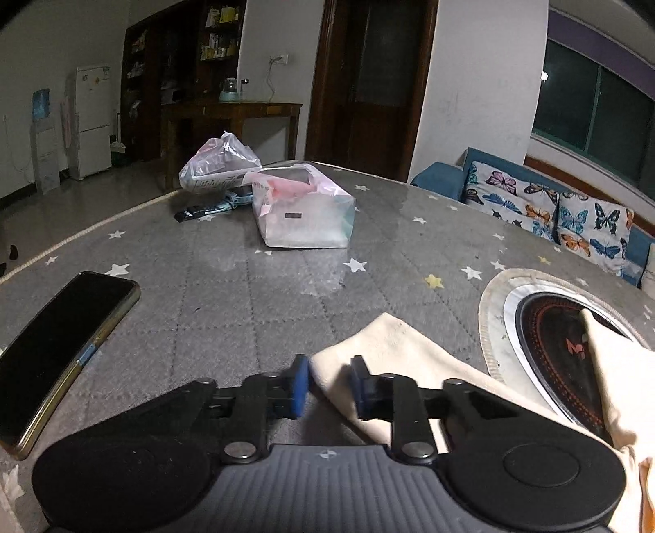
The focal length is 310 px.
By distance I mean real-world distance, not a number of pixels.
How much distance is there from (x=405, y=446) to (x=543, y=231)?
6.084 feet

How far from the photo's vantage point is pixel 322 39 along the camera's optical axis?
1782 millimetres

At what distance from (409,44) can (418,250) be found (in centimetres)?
238.3

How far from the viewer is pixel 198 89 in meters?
2.441

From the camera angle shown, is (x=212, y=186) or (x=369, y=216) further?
(x=369, y=216)

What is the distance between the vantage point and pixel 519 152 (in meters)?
1.625

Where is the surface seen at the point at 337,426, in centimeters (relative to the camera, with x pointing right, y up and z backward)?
(0.4, -7.2, -14.8)

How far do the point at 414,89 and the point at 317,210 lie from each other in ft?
6.732

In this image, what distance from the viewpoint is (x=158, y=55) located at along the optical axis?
96.22 inches

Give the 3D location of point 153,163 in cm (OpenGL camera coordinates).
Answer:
(-211.2, 148.8, -298.4)

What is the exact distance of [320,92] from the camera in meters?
2.031

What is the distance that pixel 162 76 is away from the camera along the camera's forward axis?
8.627 ft

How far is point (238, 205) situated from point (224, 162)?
67mm

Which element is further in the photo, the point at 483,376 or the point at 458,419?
the point at 483,376

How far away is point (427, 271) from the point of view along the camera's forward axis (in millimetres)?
298

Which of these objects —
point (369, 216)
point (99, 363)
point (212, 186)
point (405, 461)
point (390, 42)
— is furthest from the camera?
point (390, 42)

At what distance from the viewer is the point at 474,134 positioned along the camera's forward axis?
1.702 meters

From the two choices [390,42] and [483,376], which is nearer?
[483,376]

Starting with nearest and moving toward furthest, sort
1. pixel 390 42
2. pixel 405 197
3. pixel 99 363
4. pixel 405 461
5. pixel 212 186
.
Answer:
1. pixel 405 461
2. pixel 99 363
3. pixel 212 186
4. pixel 405 197
5. pixel 390 42

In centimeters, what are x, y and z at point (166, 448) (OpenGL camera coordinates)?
(-3.6, -3.5, -5.3)

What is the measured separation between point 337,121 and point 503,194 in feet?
5.198

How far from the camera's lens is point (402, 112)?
2012mm

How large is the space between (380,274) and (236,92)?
2.604 metres
